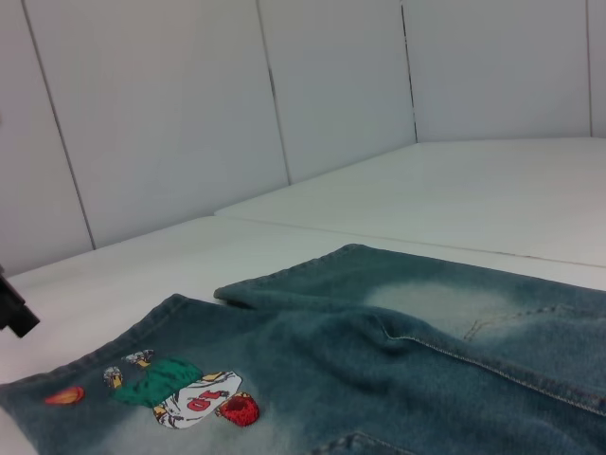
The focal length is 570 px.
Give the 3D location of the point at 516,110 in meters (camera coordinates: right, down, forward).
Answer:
(0.408, -0.233, 1.135)

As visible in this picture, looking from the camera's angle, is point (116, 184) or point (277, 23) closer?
point (116, 184)

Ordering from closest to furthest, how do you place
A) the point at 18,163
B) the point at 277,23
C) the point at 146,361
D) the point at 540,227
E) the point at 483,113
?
the point at 146,361
the point at 540,227
the point at 18,163
the point at 277,23
the point at 483,113

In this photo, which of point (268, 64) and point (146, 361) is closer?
point (146, 361)

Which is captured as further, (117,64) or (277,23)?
(277,23)

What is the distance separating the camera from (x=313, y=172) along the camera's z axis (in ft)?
3.791

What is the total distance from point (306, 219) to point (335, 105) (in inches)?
15.60

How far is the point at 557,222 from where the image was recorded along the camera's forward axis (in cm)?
64.8

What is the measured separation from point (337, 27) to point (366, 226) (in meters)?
0.544

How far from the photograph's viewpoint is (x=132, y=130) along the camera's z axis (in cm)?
92.3

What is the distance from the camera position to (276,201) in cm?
101.2

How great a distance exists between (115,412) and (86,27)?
654 mm

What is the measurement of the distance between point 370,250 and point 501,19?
0.682m

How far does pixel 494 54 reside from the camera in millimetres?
1126

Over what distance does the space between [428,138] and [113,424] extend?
3.440ft

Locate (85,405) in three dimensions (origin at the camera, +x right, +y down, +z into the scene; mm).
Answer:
(-163, 129, 422)

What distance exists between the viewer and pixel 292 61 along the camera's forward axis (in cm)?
108.5

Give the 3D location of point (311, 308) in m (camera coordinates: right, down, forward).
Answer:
(0.003, 0.063, 0.456)

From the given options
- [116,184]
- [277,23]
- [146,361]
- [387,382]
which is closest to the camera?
[387,382]

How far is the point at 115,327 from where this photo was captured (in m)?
0.573

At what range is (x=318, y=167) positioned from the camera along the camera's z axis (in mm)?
1162

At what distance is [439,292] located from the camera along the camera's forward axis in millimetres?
503

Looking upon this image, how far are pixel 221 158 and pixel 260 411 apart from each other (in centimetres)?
71.0
